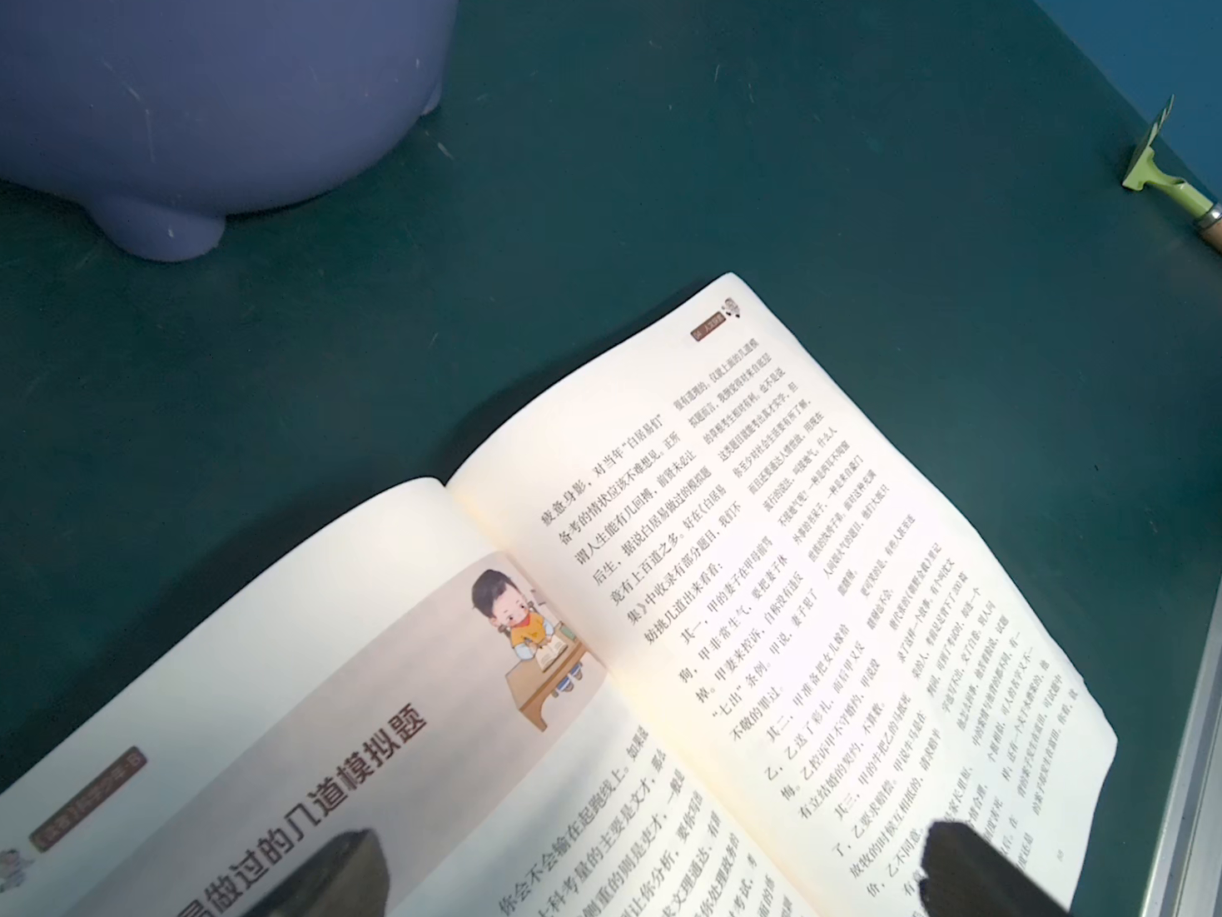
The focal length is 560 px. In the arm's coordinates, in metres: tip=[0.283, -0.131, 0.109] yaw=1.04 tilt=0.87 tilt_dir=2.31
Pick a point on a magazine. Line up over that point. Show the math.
Magazine: pixel (595, 716)
Where the gripper would land: (584, 777)
Offset right in the image ~ 0.004 m
Offset up in the image ~ 0.014 m
Image right, in the arm's axes = (cos(yaw), sin(yaw)) = (cos(1.04), sin(1.04)) = (0.506, 0.862)
Image up, in the arm's axes = (-sin(yaw), cos(yaw)) = (-0.862, 0.506)
Move = offset right * image right + offset up * image up = 0.004 * (0.506, 0.862) + 0.014 * (-0.862, 0.506) = (-0.010, 0.011) m
Goal = tip + move = (0.283, -0.131) + (-0.010, 0.011) = (0.273, -0.120) m
Distance to move = sqrt((-0.010)**2 + 0.011**2) = 0.015 m
Already lined up (within 0.02 m)? 0.015 < 0.02, so yes
